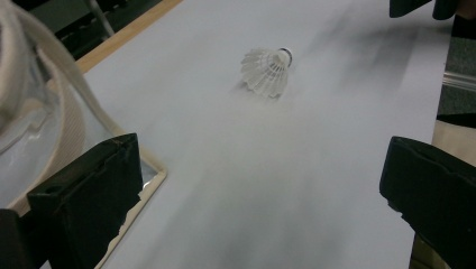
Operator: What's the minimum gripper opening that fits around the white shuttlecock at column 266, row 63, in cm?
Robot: 6.2
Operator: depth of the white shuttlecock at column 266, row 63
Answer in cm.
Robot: 33.3
